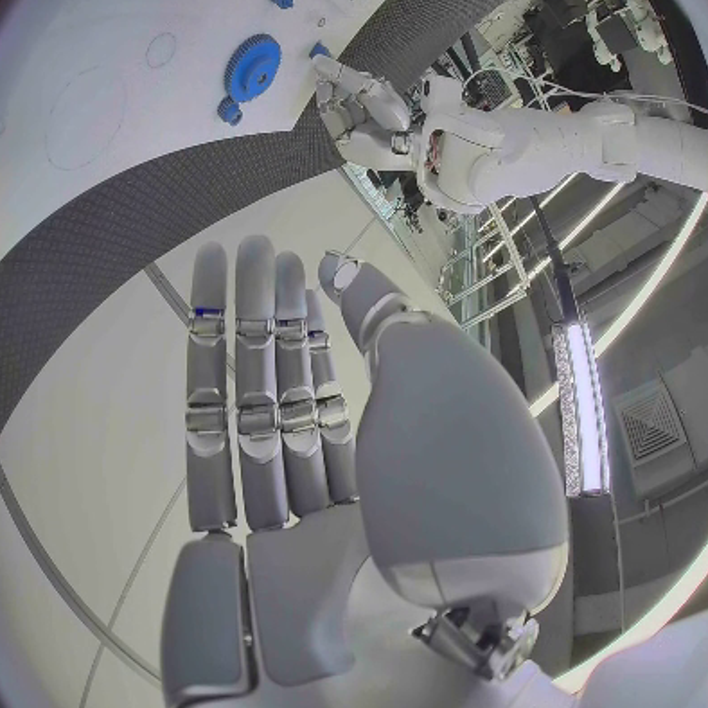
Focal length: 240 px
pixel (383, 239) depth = 137.0 cm
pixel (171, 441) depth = 84.8 cm
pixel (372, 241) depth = 134.0 cm
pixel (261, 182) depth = 36.6 cm
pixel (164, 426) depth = 83.8 cm
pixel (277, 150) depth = 32.2 cm
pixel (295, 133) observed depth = 32.2 cm
